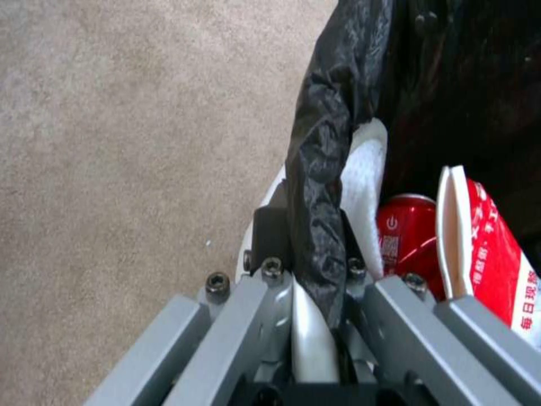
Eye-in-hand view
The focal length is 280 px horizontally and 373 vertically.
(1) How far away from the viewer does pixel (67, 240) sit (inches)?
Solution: I'd estimate 13.7 inches.
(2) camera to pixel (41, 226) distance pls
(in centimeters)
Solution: It's 34.3 centimeters away.
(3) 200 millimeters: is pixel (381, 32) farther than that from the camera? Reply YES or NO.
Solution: NO
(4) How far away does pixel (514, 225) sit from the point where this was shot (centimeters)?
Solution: Somewhere near 19.8 centimeters.
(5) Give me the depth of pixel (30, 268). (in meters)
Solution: 0.324 meters from the camera.
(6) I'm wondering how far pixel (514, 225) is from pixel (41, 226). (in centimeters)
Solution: Just about 48.4 centimeters.
